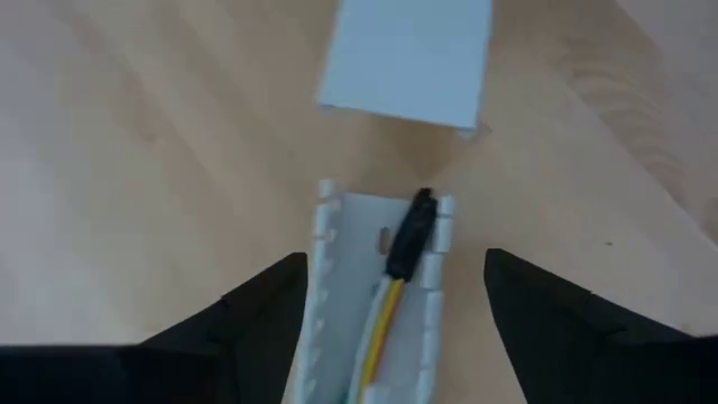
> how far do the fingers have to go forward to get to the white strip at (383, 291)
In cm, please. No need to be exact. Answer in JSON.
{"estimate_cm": 6}
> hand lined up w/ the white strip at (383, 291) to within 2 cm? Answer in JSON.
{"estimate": false}
